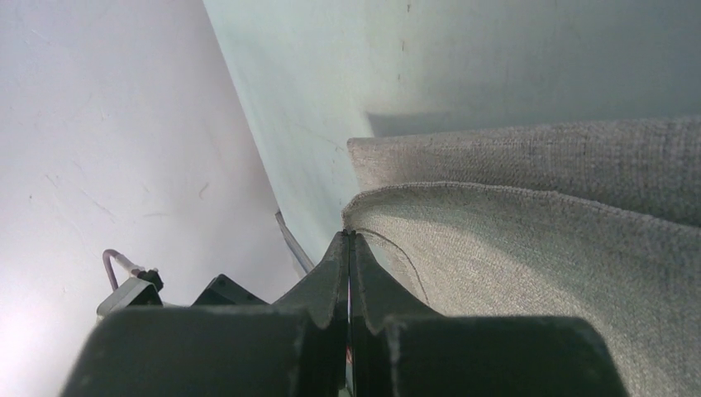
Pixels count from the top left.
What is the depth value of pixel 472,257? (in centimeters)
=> 14.7 cm
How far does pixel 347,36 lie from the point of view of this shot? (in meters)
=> 0.178 m
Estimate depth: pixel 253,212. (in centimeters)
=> 76.7 cm
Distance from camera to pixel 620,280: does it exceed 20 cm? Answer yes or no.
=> no
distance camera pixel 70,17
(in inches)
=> 19.2 in
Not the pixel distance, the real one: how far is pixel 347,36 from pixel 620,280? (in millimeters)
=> 152 mm
